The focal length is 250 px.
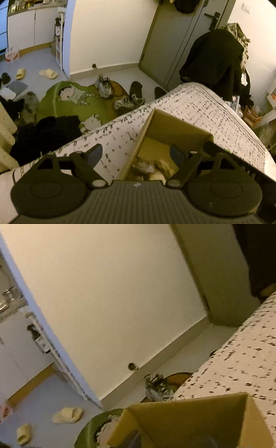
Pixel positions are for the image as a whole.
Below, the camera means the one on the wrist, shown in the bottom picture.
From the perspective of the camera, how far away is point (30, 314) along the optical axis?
1.47 m

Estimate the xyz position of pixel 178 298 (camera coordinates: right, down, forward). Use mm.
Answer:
(254, -241, 1607)

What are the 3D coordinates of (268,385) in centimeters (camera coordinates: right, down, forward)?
(19.4, 7.0, 33.3)

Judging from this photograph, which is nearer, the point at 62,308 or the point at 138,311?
the point at 62,308

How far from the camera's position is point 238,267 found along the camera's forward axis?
51.64 inches

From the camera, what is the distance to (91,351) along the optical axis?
1.35 m

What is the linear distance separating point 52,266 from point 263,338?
3.587 feet

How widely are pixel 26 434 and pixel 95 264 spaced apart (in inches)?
46.61

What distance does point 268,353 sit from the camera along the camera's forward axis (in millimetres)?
396

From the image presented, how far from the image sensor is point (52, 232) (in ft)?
3.90

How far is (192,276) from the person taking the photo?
165.2 centimetres

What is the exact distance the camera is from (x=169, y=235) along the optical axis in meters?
1.53

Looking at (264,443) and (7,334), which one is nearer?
(264,443)

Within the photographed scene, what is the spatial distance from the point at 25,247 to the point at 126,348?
79.9 centimetres

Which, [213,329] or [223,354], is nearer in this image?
[223,354]

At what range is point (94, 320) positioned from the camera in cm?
135.0

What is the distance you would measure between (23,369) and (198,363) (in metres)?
1.77
